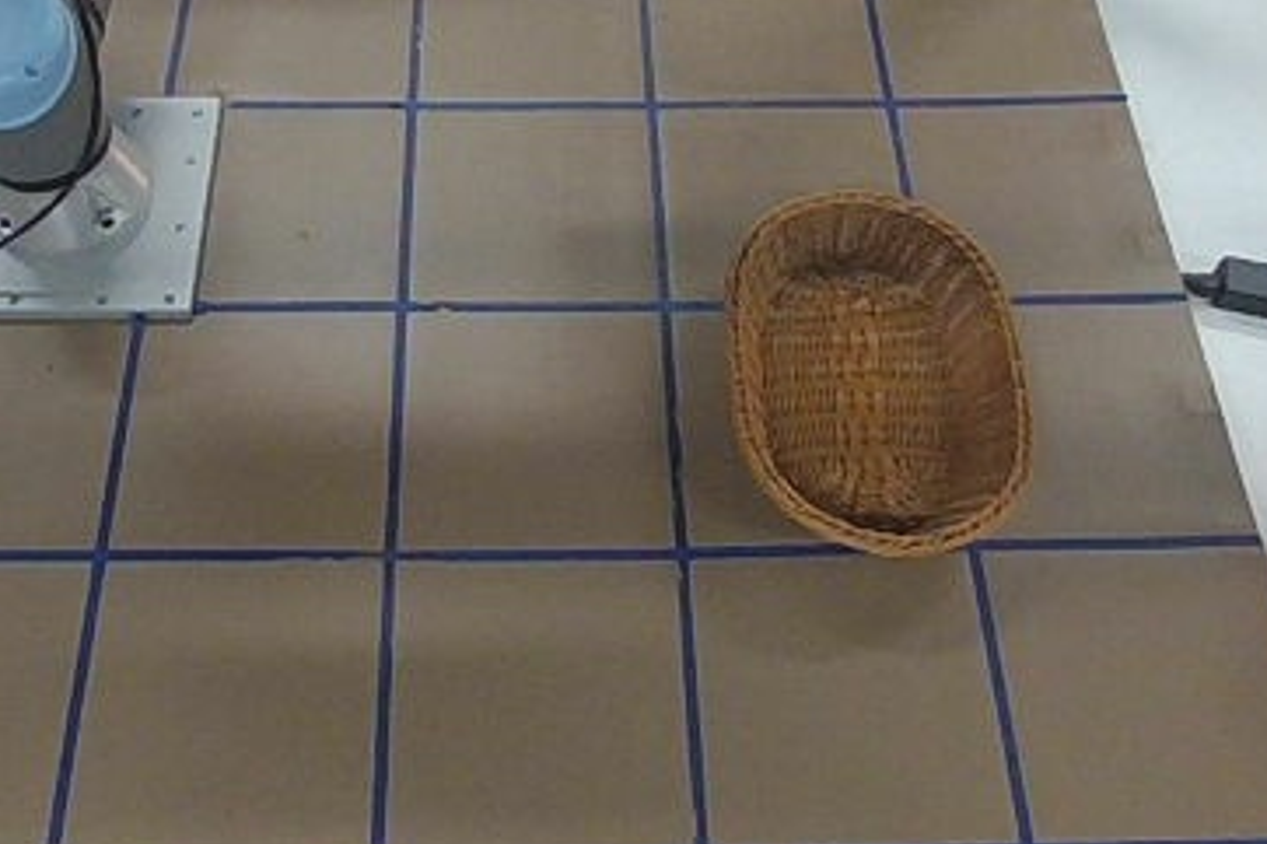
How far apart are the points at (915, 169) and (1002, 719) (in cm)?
53.4
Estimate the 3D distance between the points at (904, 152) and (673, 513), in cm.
45.4
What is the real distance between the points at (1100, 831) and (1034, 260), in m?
0.509
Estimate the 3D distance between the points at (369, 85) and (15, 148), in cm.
37.4
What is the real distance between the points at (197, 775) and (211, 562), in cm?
17.2
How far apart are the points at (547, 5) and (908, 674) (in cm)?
77.3
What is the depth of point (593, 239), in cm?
122.1
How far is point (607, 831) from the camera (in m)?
0.956
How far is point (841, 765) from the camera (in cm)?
97.8
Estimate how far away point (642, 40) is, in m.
1.346
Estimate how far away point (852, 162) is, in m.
1.262
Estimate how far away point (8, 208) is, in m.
1.159
